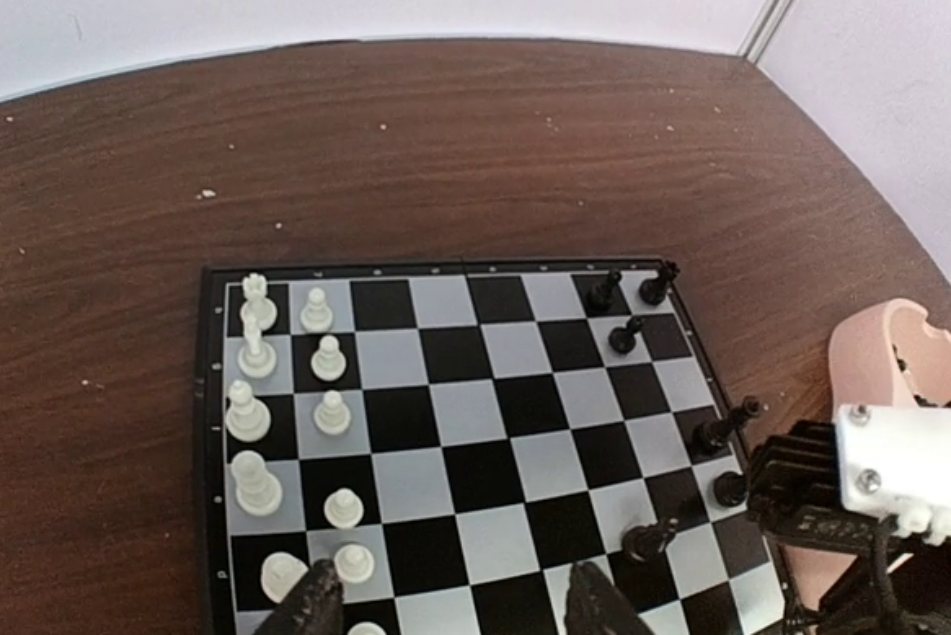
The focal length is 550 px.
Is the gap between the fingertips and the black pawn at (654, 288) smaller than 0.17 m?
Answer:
No.
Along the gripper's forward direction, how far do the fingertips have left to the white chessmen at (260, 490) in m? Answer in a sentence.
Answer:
Counting only the direction the gripper points, the white chessmen at (260, 490) is ahead of the jaw tips by 0.081 m.
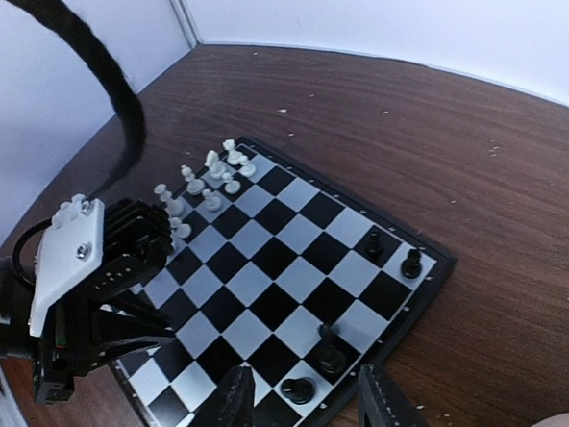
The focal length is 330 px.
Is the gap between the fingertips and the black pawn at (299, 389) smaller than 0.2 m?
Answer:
Yes.
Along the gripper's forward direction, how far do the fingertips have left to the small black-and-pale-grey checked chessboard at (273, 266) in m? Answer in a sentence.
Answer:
Counting only the direction the gripper points, the small black-and-pale-grey checked chessboard is ahead of the jaw tips by 0.170 m.
